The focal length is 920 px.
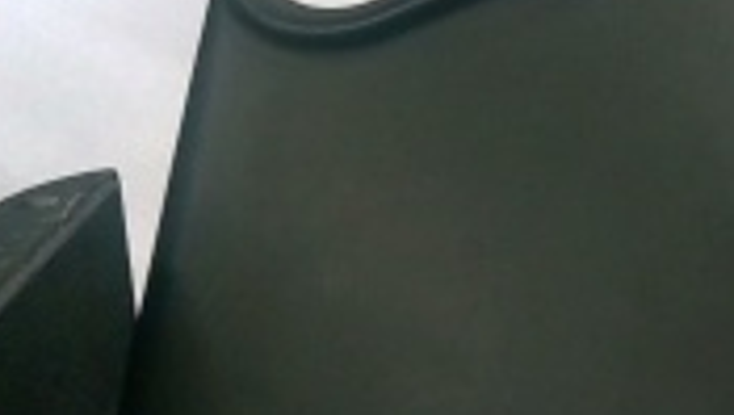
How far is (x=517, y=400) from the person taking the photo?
3.32 inches

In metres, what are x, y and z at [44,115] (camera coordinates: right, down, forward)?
(-0.098, -0.028, 0.287)

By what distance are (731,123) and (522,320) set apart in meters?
0.032

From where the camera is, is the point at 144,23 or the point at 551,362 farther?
the point at 144,23

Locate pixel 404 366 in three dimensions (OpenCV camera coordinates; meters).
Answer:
(0.004, 0.015, 0.087)

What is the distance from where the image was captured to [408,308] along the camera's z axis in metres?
0.090

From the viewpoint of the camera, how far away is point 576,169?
9.5 cm

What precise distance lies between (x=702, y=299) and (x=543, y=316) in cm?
1.6

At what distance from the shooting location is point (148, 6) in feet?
1.001

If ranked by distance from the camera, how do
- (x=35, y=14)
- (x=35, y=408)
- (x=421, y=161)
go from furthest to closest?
1. (x=35, y=14)
2. (x=421, y=161)
3. (x=35, y=408)

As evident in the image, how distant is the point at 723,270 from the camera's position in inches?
3.48

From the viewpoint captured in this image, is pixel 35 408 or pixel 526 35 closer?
pixel 35 408

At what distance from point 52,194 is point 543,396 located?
0.051 metres

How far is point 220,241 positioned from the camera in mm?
95

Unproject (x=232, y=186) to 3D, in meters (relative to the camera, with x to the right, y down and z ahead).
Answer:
(-0.014, -0.002, 0.098)

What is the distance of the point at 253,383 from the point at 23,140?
0.218 m

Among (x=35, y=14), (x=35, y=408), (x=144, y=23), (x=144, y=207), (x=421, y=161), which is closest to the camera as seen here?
(x=35, y=408)

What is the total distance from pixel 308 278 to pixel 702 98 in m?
0.047

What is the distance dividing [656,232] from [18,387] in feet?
0.199

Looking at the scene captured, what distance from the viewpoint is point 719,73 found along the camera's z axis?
9.9 centimetres

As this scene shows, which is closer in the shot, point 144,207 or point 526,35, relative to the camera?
point 526,35

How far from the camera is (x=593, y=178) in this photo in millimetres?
94

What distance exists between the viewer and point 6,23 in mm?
329
